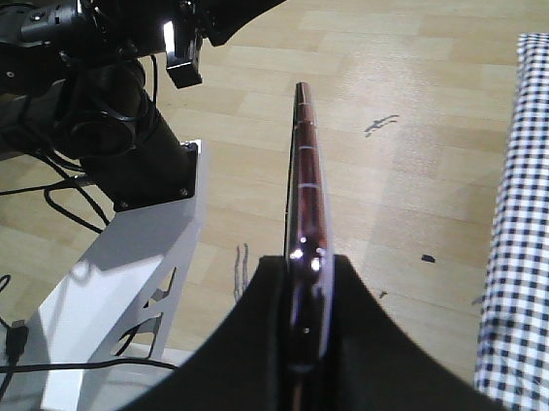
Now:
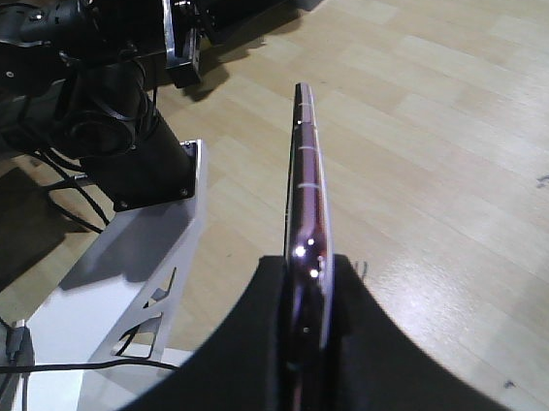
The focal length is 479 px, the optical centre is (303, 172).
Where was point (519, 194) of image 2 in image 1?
[353, 146]
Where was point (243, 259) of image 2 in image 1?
hidden
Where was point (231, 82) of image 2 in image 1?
hidden
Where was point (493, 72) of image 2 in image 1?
[309, 57]
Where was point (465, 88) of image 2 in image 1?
[290, 76]
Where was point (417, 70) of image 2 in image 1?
[248, 72]
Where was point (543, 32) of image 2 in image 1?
[340, 16]
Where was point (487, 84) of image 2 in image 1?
[307, 68]
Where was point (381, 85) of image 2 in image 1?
[220, 93]
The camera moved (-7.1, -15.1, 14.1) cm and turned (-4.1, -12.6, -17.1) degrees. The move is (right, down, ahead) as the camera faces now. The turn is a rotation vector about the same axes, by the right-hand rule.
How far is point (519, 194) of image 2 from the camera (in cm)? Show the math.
In image 1: (353, 146)
Lens distortion: small
Corrected for the turn = (353, 146) rotated by (4.1, 12.6, 17.1) degrees = (474, 143)
Disparity in y = 143 - 194 = -51 px
Pixels from centre = 143 - 172 = -29 px
Depth = (focal length * move down - pixels from centre * move ahead) / disparity = (479 * (-15.1) - (-29) * 14.1) / (-51) = (-7232.9 - (-408.9)) / (-51) = -6824 / (-51) = 133.8 cm
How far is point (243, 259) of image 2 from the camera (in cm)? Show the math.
In image 1: hidden, so can't triangulate
Depth: about 139.7 cm
